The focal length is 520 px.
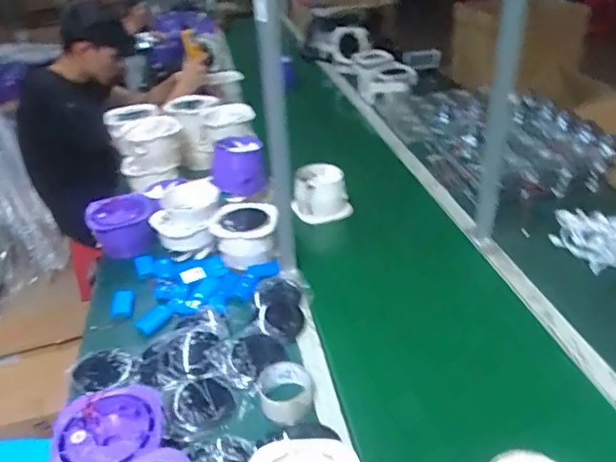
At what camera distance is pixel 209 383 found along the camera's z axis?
2.851 feet

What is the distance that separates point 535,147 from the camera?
1.42m

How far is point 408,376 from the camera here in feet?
3.69

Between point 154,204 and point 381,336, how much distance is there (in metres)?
0.61

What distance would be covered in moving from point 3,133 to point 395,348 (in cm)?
188.3

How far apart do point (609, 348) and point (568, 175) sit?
1.742ft

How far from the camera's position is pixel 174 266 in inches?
46.17

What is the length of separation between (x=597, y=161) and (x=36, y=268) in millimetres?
2204

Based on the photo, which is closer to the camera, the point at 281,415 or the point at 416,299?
the point at 281,415

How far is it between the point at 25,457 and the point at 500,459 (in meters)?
1.02

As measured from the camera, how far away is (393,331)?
1207 millimetres

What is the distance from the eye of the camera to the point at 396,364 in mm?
1169

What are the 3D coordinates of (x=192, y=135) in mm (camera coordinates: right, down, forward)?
(-325, -269, 1472)

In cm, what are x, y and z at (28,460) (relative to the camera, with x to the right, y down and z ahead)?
(-61.4, 50.4, 114.3)

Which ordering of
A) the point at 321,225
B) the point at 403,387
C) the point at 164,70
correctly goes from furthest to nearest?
the point at 164,70 > the point at 321,225 > the point at 403,387

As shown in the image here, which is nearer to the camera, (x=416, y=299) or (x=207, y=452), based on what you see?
(x=207, y=452)

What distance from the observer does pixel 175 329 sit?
0.98 m

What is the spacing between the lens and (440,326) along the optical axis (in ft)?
3.65

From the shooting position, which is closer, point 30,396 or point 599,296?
point 599,296

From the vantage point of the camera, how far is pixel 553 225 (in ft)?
3.99

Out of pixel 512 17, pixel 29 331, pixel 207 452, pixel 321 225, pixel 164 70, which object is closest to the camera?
pixel 207 452

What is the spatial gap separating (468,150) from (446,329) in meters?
0.57

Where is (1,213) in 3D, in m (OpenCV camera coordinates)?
(-1.301, -0.074, 2.208)
